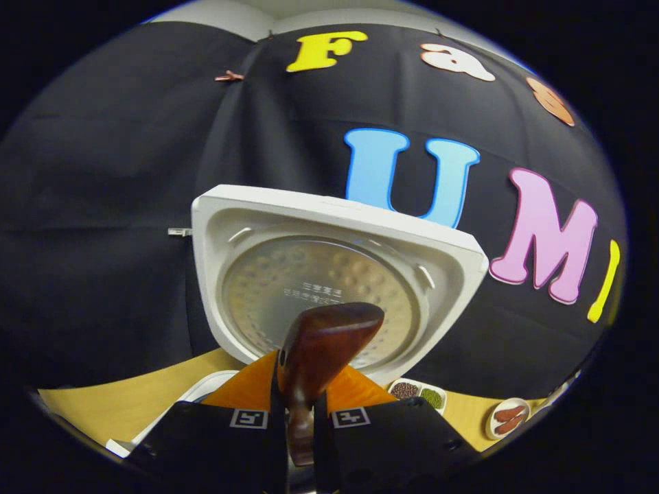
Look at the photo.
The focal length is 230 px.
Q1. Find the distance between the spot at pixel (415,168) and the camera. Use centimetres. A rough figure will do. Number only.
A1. 52

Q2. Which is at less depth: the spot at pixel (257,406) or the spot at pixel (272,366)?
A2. spot at pixel (257,406)

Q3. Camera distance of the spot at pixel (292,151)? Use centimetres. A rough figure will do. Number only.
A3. 63

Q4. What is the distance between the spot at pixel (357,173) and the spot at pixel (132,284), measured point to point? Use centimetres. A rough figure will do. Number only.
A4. 96

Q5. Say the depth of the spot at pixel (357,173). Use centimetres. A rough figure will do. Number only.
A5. 58

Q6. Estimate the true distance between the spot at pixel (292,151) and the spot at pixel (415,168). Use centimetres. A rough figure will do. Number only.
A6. 38

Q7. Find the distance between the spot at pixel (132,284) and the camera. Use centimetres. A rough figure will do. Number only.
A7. 61

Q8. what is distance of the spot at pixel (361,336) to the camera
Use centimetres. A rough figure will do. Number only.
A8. 8

